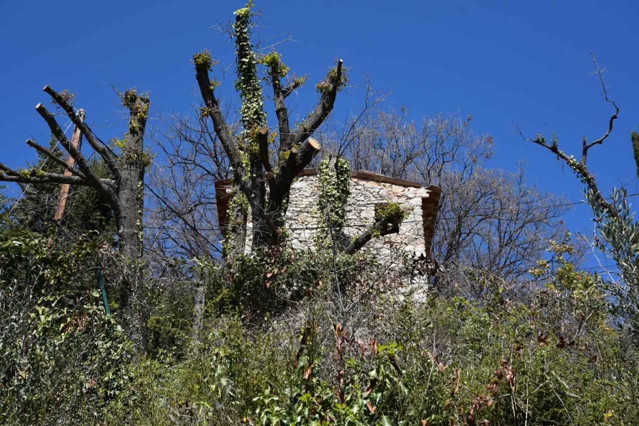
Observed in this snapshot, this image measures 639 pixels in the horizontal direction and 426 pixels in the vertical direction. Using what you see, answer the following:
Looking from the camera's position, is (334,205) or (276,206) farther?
(334,205)

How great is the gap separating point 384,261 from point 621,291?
20.1 ft

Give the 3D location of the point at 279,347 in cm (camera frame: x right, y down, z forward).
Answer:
(-38, 128, 550)

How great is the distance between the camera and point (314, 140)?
29.5 feet

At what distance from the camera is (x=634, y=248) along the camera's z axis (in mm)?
4289

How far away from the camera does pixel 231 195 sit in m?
10.9

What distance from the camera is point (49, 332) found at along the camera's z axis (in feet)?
19.8

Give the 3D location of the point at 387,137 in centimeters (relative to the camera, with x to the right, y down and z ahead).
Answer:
(258, -286, 2197)

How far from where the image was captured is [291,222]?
1301 cm

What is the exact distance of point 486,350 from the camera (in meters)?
5.36

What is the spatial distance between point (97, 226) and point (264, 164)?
7.26 meters

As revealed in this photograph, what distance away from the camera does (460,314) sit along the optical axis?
7582 mm

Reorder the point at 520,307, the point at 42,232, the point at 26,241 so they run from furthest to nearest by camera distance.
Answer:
the point at 42,232
the point at 520,307
the point at 26,241

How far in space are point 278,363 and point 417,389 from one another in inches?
48.9

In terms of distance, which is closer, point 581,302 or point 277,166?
point 581,302

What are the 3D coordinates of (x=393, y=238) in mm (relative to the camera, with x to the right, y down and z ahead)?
(1659, 575, 13000)

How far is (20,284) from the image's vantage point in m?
6.03

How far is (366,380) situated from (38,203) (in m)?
13.5

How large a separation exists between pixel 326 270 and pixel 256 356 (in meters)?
1.18

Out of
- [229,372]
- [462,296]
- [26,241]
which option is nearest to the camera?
[229,372]

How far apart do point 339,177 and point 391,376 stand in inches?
340

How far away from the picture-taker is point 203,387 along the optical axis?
4.83 meters

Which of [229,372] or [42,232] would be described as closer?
[229,372]
